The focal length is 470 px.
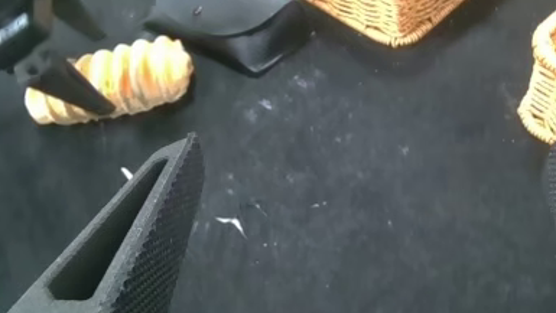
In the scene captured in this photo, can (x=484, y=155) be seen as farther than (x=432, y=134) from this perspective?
No

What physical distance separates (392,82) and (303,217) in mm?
131

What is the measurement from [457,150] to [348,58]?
13.0 cm

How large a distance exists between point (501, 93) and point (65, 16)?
14.31 inches

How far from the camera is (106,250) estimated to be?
3.77 inches

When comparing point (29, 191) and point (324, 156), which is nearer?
point (324, 156)

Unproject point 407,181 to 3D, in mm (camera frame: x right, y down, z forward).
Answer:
(89, 17, 312)

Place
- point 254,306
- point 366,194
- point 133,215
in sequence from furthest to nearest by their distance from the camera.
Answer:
1. point 366,194
2. point 254,306
3. point 133,215

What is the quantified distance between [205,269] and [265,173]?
3.16 inches

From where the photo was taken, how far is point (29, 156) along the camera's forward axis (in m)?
0.437

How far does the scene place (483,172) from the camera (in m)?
0.299

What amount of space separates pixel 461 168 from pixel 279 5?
0.205 metres

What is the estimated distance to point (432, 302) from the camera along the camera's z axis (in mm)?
262

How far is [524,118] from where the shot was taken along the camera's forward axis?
30.9 centimetres

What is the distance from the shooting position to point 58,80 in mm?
359

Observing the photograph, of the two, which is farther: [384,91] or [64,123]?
[64,123]

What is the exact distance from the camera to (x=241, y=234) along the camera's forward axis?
32.8 cm

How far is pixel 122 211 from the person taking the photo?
101mm

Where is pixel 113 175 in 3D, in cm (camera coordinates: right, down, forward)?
(-13.1, 1.6, 39.6)

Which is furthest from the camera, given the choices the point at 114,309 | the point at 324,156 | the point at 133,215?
the point at 324,156

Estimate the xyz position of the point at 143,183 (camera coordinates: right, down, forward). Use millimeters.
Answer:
(-29, 6, 108)

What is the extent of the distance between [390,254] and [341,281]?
0.035 meters

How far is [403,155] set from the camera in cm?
32.5
